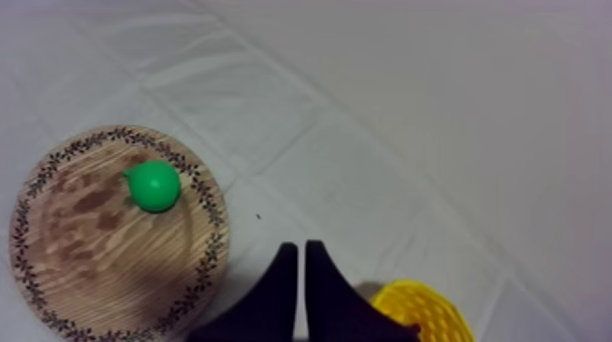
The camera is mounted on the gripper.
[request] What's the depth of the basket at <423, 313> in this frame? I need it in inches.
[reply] Depth: 16.6 in.
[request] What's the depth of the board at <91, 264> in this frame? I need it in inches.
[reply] I'd say 14.2 in.
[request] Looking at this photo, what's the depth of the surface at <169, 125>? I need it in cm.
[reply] 48.0 cm from the camera.
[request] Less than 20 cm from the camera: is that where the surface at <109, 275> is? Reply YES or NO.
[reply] NO.
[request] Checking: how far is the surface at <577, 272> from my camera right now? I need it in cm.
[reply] 49.9 cm from the camera.
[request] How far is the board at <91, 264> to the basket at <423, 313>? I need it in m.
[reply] Looks like 0.425 m.
